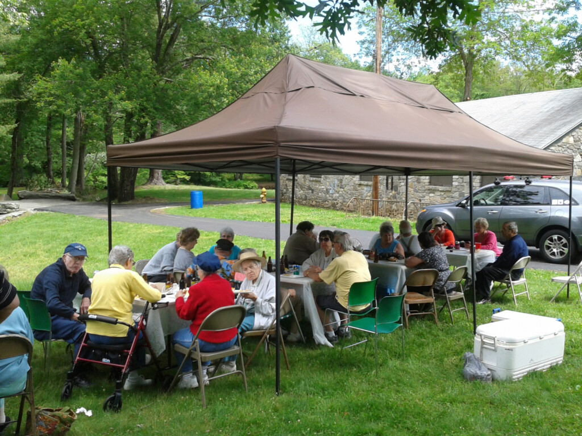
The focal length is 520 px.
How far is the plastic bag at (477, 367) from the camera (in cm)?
460.0
